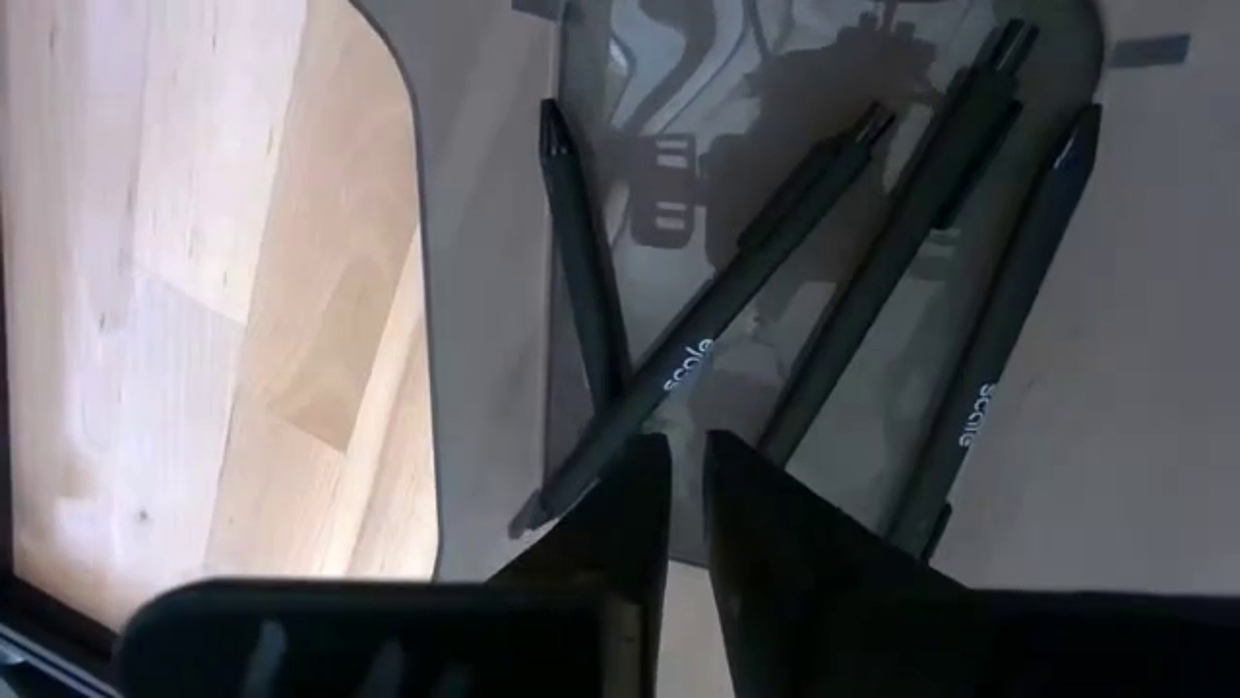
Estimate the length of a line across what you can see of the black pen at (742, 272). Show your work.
Physical size ≈ 16.7 cm
Edge pixels: (530, 529), (880, 107)
Apparent size = √((880 − 530)² + (529 − 107)²) = 548 px
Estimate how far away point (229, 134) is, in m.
0.189
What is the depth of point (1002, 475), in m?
0.172
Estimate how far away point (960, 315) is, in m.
0.158
